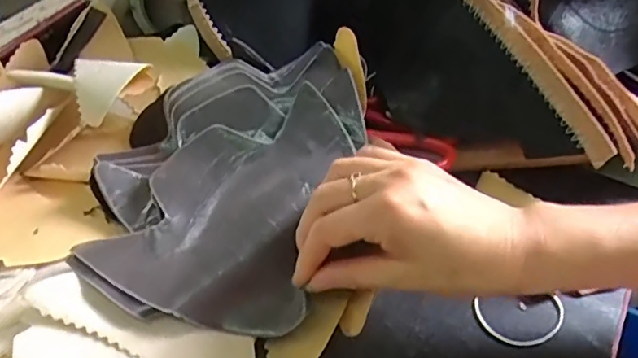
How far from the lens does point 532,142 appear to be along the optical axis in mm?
387

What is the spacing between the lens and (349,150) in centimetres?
39.1

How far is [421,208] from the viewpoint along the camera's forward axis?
0.295 meters

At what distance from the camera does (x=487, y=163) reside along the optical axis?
1.401 feet

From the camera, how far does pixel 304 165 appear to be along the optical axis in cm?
38.6

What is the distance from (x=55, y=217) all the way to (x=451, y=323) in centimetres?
28.4

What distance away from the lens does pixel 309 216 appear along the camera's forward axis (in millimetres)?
335

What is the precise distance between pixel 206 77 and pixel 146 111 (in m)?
0.059

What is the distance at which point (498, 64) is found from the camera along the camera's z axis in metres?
0.414

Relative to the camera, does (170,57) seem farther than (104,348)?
Yes

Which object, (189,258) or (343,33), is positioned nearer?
(189,258)

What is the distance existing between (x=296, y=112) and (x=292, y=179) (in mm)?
57

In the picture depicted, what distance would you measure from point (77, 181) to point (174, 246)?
4.94 inches

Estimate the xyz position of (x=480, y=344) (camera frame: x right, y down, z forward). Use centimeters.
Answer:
(10.2, 10.4, 35.4)

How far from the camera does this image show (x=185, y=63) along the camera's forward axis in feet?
1.583

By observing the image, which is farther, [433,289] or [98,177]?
[98,177]

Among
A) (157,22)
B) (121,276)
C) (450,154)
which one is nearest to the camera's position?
(121,276)

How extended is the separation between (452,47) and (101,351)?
0.326m

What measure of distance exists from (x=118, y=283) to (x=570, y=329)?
0.926 feet

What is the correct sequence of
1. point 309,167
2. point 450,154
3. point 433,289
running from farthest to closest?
point 450,154 > point 309,167 > point 433,289

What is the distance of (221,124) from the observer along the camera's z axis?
16.56 inches

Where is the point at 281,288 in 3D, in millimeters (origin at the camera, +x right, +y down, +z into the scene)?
(-23, 68, 348)

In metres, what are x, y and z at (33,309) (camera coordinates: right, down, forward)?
(-0.167, 0.077, 0.330)
